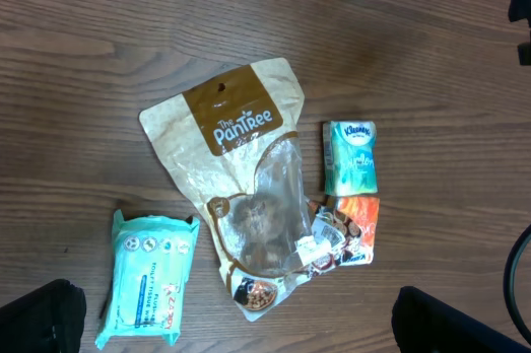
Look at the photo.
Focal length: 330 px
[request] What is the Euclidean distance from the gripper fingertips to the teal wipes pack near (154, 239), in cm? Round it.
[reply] 21 centimeters
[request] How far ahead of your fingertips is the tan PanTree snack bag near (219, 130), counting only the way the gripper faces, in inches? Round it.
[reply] 8 inches
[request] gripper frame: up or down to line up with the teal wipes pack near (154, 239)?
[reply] Down
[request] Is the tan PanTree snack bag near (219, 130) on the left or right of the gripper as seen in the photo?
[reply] Left
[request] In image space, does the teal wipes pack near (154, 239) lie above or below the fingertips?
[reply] Above
